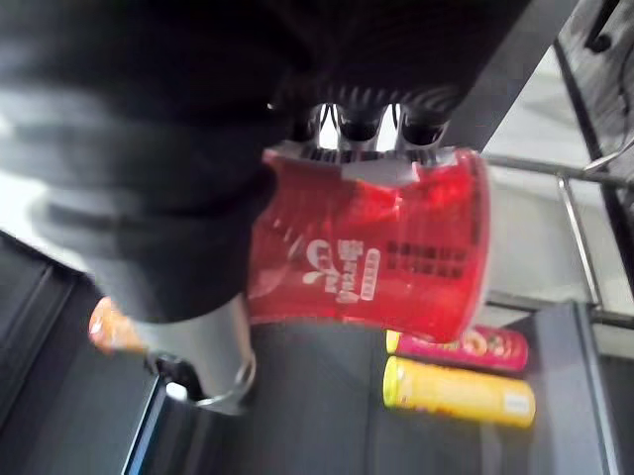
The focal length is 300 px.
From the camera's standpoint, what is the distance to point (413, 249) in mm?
87

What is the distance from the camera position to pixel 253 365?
8.5 centimetres

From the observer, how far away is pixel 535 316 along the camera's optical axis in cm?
43.0

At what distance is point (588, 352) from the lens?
349mm

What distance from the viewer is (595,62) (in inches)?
37.42

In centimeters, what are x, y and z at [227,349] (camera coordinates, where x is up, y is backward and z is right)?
(-2.5, -7.4, -2.0)

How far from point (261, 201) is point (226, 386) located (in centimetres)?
5.0

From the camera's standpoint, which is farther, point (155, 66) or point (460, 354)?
point (460, 354)

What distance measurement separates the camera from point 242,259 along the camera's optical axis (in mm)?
66

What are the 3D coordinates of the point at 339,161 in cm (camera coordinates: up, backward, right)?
(2.9, -10.0, 1.0)

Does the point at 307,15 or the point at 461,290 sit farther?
the point at 461,290

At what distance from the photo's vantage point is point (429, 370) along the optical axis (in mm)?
427

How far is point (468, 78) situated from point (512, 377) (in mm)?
505

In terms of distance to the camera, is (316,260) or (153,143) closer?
(153,143)

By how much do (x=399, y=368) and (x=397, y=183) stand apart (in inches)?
15.34

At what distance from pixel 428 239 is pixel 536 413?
0.472 m

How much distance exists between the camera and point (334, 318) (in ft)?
0.305

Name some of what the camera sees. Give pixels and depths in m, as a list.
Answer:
- short red chips can (375, 246): 0.088 m
